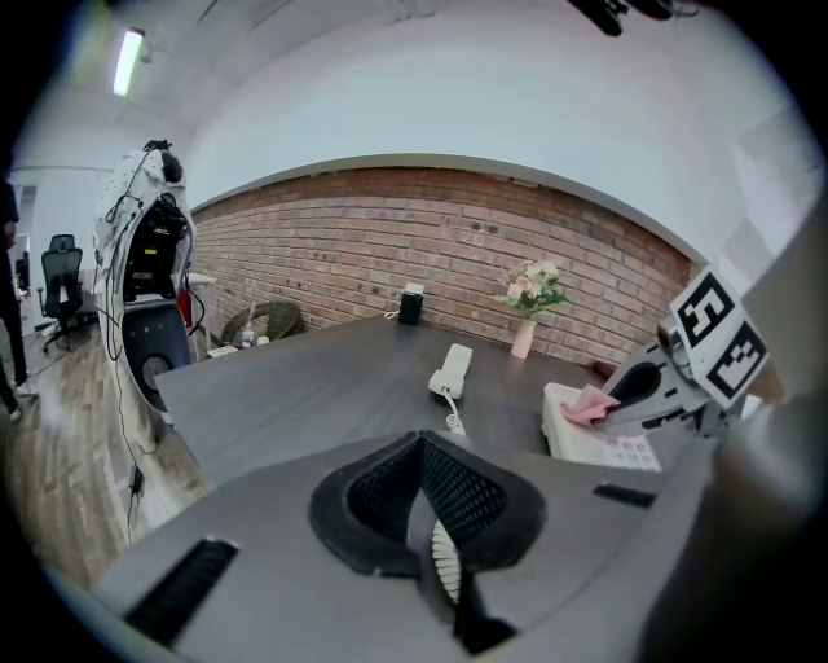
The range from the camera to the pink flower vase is 622 millimeters.
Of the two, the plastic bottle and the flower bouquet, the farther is the plastic bottle.
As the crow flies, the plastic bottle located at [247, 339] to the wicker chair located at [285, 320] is 240 millimeters.
